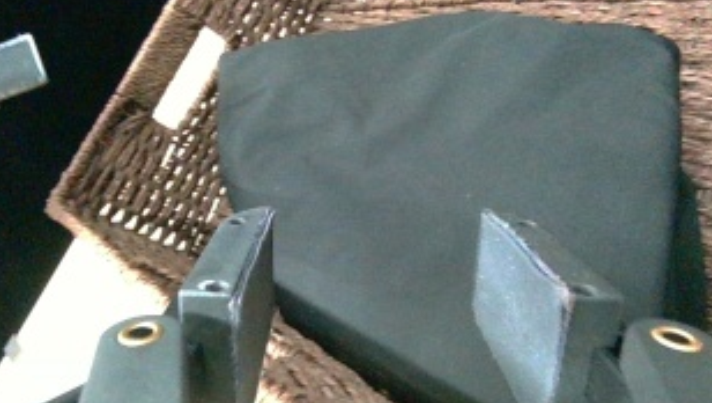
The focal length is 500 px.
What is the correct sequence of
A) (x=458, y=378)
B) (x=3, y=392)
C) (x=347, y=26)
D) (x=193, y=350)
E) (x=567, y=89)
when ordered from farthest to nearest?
1. (x=3, y=392)
2. (x=347, y=26)
3. (x=567, y=89)
4. (x=458, y=378)
5. (x=193, y=350)

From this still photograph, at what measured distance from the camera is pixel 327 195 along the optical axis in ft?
0.86

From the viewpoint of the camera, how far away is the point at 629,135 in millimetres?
192

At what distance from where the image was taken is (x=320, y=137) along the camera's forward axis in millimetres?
278

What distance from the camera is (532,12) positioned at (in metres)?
0.31

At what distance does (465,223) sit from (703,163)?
0.332 feet

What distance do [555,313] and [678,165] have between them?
0.14 metres

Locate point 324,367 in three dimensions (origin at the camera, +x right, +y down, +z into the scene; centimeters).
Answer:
(-1.3, 6.9, 20.8)

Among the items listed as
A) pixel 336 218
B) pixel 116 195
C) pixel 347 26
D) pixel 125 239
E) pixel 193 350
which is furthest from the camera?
pixel 347 26

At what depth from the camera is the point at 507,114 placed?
0.755ft

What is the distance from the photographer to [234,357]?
0.232 feet

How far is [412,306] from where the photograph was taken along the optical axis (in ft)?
0.67

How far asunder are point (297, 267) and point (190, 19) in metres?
0.22

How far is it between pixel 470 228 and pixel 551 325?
137 millimetres

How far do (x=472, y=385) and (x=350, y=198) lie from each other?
11.0 centimetres

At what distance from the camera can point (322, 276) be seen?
0.791 ft

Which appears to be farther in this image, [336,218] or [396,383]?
[336,218]

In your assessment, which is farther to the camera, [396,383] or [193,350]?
[396,383]

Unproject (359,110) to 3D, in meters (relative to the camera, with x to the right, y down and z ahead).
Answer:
(0.002, -0.050, 0.275)

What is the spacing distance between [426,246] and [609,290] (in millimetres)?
145

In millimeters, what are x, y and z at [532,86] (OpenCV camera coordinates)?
(78, -50, 227)

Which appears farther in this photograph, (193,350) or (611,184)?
(611,184)

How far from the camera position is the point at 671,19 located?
0.25 meters
